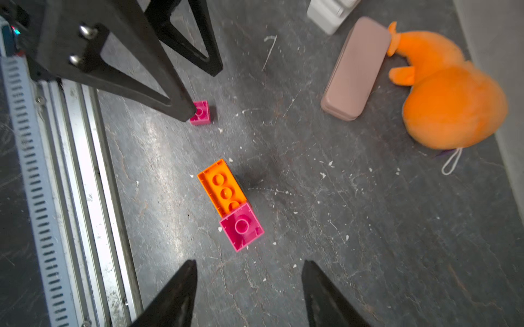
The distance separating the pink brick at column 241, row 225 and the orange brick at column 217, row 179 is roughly 5cm.
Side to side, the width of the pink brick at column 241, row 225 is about 3cm.
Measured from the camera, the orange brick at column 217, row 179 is 19cm away.
